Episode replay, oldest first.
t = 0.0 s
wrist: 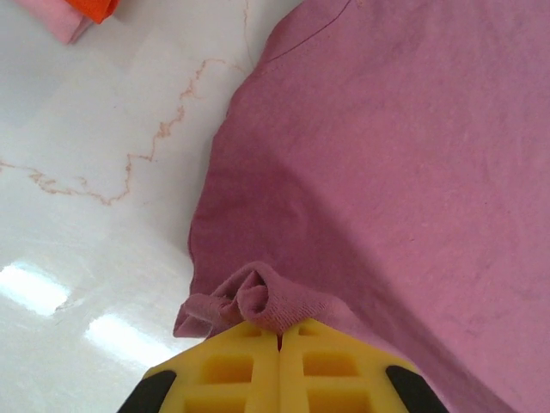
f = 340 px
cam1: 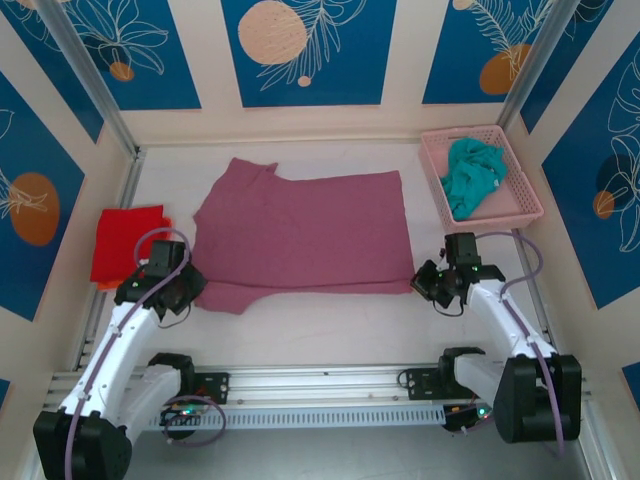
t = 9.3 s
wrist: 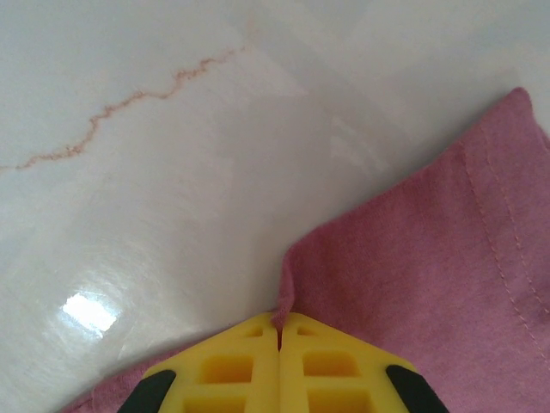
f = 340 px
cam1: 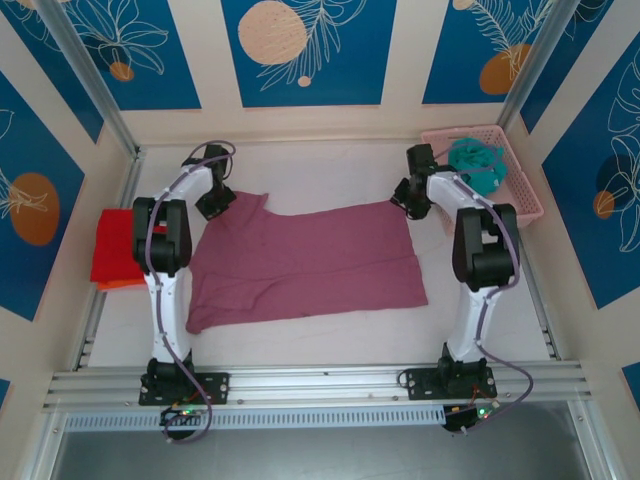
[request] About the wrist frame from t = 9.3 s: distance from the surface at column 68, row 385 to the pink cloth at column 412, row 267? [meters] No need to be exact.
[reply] 0.10
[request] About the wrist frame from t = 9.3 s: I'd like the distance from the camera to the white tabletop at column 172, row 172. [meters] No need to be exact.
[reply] 0.09
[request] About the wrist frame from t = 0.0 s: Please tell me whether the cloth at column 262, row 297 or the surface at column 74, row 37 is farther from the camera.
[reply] surface at column 74, row 37
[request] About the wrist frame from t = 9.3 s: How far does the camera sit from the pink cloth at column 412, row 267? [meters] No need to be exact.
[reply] 0.09
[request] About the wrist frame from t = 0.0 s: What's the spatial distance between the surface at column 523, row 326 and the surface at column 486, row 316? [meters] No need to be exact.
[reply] 0.04
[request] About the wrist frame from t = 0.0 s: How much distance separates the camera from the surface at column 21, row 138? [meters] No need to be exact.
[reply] 0.15
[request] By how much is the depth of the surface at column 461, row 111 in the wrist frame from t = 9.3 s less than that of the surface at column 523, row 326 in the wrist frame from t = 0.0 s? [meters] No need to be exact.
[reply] 0.17
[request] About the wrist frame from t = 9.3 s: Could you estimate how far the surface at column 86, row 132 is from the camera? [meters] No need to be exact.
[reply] 0.08
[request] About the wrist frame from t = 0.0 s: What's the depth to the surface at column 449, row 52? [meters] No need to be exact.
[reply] 0.20
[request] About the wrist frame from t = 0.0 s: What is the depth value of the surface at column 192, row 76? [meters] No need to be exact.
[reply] 0.17
